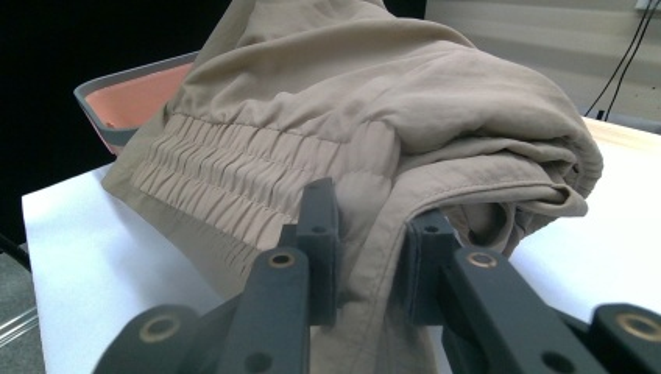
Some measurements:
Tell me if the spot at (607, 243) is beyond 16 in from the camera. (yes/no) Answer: no
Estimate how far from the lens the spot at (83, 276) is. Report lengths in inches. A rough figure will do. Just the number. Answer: 11
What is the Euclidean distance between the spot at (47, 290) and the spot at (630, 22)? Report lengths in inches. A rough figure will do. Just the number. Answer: 61
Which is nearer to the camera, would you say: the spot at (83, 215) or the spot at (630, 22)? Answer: spot at (83, 215)
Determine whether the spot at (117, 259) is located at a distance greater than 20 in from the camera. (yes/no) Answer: no
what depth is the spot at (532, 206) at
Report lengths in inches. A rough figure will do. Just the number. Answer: 4
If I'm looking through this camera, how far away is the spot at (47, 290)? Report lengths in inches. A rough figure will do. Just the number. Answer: 11
